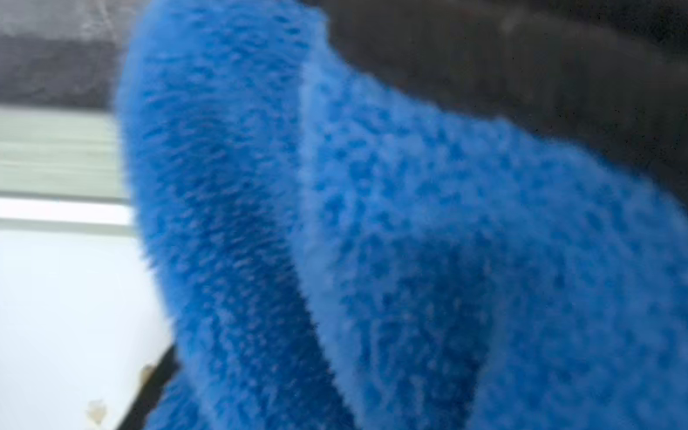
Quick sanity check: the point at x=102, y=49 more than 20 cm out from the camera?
No.
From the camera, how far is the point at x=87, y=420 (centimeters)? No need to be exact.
17 cm.
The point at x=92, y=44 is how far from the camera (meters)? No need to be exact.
0.15 m.
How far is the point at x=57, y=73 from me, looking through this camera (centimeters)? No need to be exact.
16 cm.
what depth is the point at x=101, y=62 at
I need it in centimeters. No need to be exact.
15 cm.
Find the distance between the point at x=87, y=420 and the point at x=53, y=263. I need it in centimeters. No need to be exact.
4 cm.
